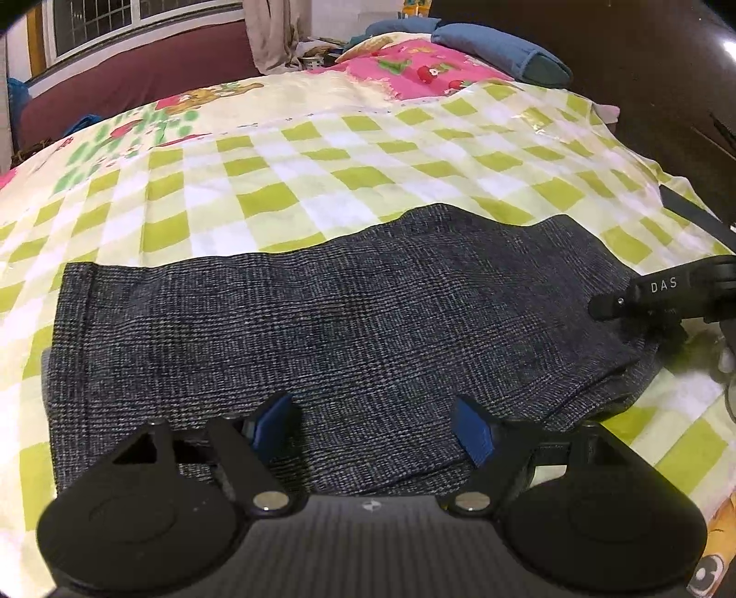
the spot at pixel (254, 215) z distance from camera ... 0.304 metres
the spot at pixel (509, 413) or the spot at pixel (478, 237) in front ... the spot at pixel (509, 413)
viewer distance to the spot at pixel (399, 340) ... 0.187 metres
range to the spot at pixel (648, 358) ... 0.181 metres
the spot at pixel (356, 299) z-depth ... 0.197 metres
